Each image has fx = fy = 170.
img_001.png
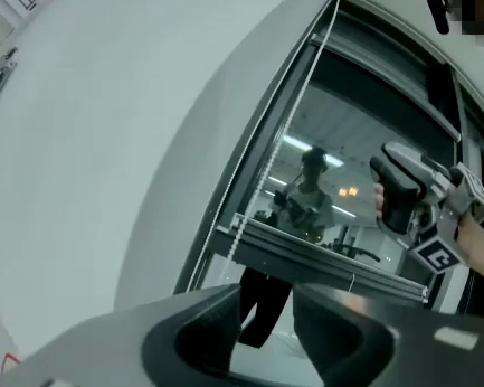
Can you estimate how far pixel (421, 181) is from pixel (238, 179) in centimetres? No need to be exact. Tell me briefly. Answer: Close to 38 centimetres.
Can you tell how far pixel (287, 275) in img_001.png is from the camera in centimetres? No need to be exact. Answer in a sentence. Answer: Its depth is about 42 centimetres.
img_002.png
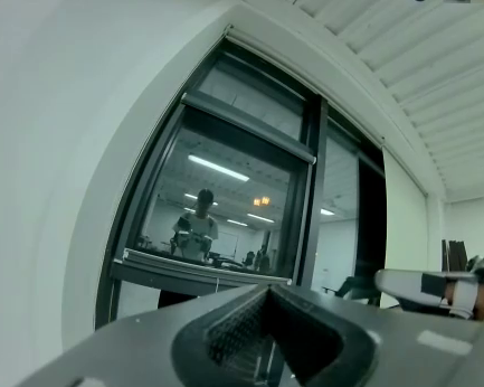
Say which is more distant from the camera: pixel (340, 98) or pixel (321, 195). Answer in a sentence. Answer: It would be pixel (340, 98).
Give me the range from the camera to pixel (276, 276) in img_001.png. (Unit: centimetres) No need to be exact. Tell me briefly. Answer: 42 centimetres, roughly.
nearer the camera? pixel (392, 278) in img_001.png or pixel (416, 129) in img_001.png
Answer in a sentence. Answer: That would be pixel (392, 278) in img_001.png.
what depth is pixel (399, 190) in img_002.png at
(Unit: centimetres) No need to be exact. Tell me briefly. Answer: Somewhere near 129 centimetres.
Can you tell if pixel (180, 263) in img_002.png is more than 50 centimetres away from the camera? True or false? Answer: True.
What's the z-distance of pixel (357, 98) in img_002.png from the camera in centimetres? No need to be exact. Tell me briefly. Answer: 112 centimetres, roughly.
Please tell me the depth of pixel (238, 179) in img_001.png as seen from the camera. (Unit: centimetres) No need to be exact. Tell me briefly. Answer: Roughly 44 centimetres.
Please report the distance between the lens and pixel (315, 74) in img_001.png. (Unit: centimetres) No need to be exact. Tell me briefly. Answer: 54 centimetres, roughly.
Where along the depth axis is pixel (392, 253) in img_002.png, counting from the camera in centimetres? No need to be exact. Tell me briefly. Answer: Roughly 100 centimetres.
